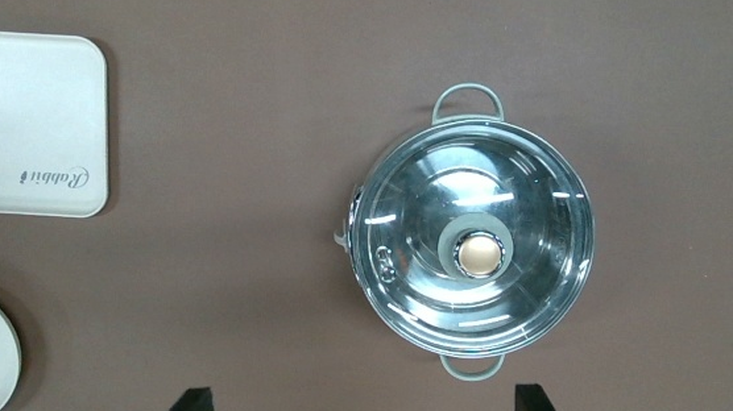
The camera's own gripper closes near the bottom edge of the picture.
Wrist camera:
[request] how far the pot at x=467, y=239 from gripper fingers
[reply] 30.4cm
